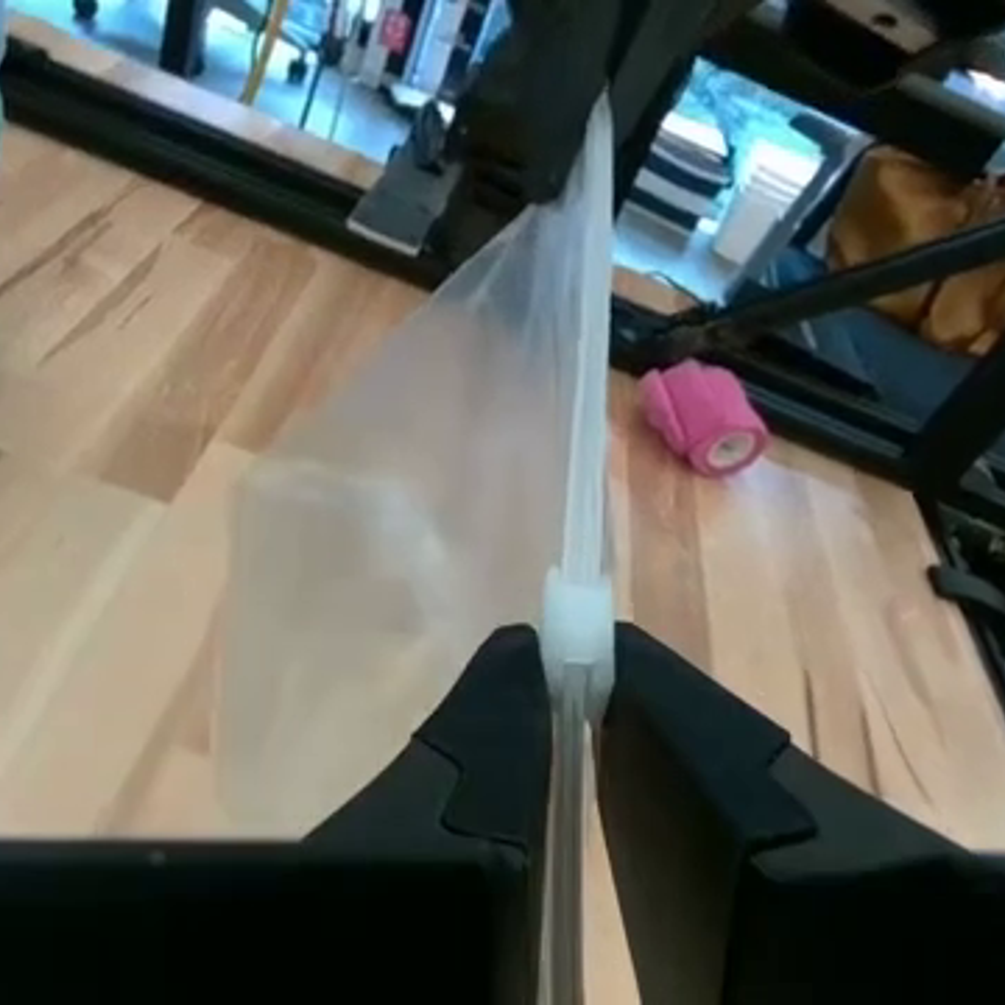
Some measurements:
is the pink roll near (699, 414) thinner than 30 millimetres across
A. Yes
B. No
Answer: B. No
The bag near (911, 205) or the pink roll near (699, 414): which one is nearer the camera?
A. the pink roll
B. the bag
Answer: A. the pink roll
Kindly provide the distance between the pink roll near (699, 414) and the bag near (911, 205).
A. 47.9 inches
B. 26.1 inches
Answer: A. 47.9 inches
